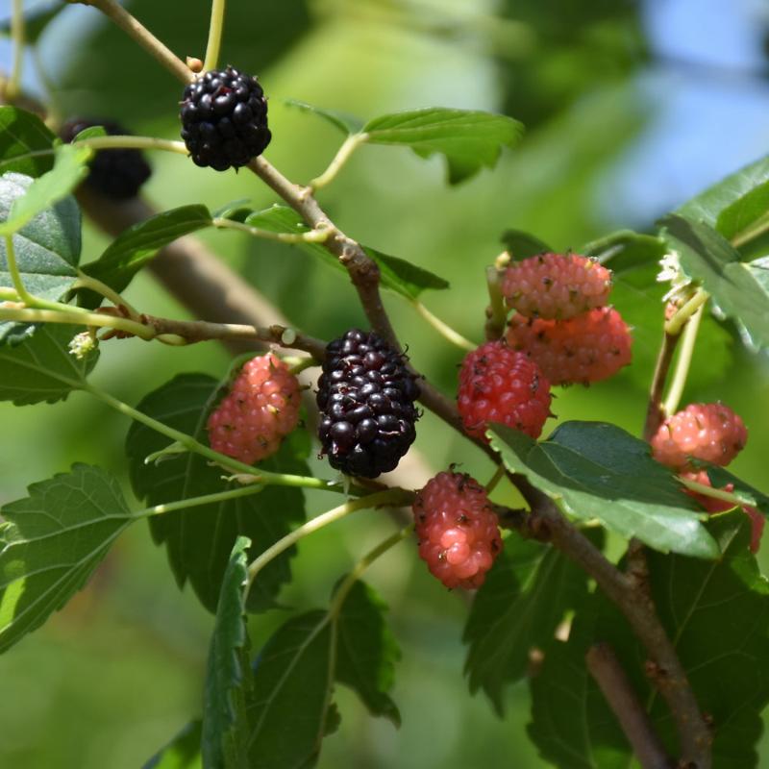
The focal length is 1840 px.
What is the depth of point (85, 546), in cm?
25.4
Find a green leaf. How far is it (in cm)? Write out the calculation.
Pixel: (197, 478)
Edges: (153, 393), (268, 607)
Size in pixels = sqrt((268 - 153)^2 + (607 - 393)^2) = 243 px
Actual size: about 3.7 cm
Depth = focal length * actual size / size in pixels = 1840 * 3.7 / 243 = 28.0 cm
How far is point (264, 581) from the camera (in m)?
0.282
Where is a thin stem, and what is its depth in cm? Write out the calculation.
Pixel: (325, 521)
Edges: (248, 567), (402, 488)
Size in pixels = sqrt((402 - 248)^2 + (567 - 488)^2) = 173 px
Actual size: about 2.3 cm
Depth = focal length * actual size / size in pixels = 1840 * 2.3 / 173 = 24.5 cm
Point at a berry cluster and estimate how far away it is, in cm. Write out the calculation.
Pixel: (365, 406)
Edges: (361, 331), (369, 477)
Size in pixels = sqrt((369 - 361)^2 + (477 - 331)^2) = 146 px
Actual size: about 2.0 cm
Depth = focal length * actual size / size in pixels = 1840 * 2.0 / 146 = 25.2 cm
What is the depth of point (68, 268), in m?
0.252
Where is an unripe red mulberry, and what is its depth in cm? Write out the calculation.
Pixel: (574, 345)
Edges: (508, 341), (630, 348)
Size in pixels = sqrt((630 - 508)^2 + (348 - 341)^2) = 122 px
Actual size: about 1.8 cm
Depth = focal length * actual size / size in pixels = 1840 * 1.8 / 122 = 27.1 cm
